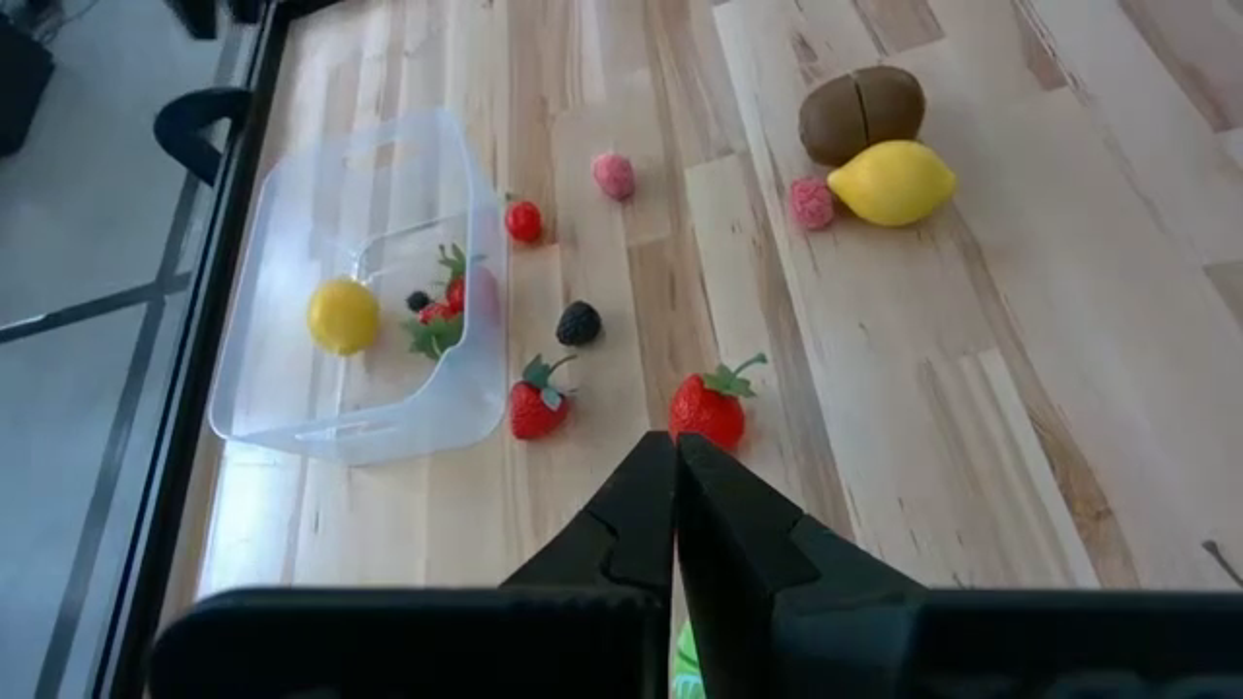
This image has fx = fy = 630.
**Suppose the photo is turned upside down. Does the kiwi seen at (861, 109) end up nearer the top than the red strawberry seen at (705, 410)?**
no

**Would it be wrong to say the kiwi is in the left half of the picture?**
yes

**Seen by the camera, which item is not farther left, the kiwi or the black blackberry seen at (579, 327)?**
the kiwi

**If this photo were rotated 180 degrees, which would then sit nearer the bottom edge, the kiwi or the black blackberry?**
the kiwi

